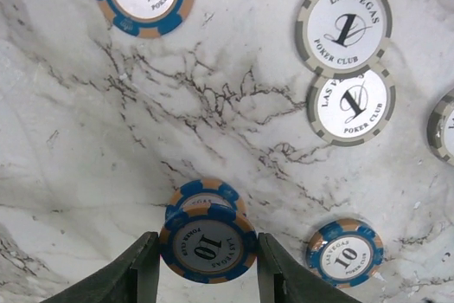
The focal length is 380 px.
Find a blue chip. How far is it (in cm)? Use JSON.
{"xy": [147, 9], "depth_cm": 15.1}
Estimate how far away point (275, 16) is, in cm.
15.5
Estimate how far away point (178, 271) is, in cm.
15.4
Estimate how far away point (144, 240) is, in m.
0.131
